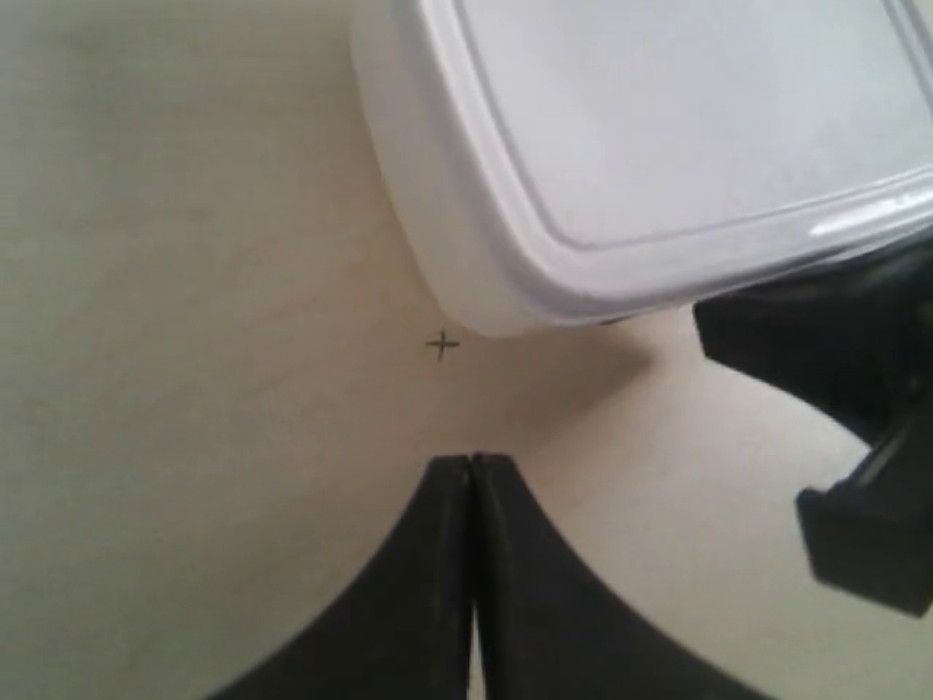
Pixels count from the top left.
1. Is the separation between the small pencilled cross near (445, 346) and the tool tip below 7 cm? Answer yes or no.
no
